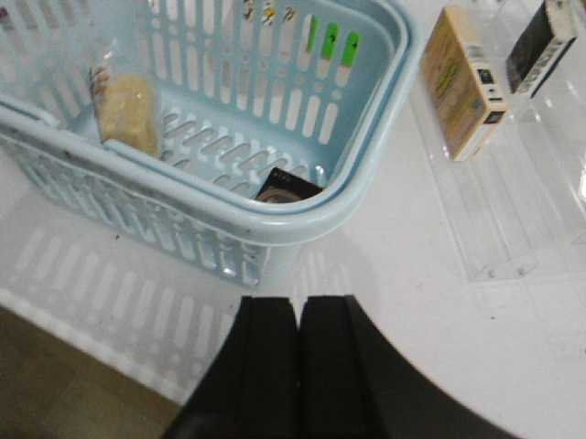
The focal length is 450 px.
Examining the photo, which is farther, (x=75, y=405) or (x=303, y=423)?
(x=75, y=405)

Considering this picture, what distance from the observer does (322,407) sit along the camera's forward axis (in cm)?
7.6

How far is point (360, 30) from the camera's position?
0.356m

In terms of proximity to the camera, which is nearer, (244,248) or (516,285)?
(244,248)

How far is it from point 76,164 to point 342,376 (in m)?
0.223

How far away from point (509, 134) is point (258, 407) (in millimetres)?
550

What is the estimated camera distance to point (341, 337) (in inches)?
3.76

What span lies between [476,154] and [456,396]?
27.1 centimetres

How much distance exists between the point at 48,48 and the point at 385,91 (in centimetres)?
29.1

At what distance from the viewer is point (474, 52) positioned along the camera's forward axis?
18.53 inches

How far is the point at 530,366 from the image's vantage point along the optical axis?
39.9cm

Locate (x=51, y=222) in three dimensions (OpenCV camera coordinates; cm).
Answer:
(-22.1, 1.3, 42.1)

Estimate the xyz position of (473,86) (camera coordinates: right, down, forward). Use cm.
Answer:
(18.4, -12.3, 45.5)

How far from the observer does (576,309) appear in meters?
0.432

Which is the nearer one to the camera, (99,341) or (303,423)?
(303,423)

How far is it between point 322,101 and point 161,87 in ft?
0.619

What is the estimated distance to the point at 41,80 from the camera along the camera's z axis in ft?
1.295

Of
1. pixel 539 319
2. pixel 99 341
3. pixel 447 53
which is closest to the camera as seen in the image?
pixel 99 341

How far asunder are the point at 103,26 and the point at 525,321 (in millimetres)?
480

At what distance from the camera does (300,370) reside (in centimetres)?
8.8

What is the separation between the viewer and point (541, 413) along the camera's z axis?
379mm

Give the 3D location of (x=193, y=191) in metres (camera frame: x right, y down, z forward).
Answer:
(-0.051, -0.009, 0.238)

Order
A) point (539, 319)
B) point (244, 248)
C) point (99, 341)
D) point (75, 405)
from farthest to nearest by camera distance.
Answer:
1. point (75, 405)
2. point (539, 319)
3. point (99, 341)
4. point (244, 248)
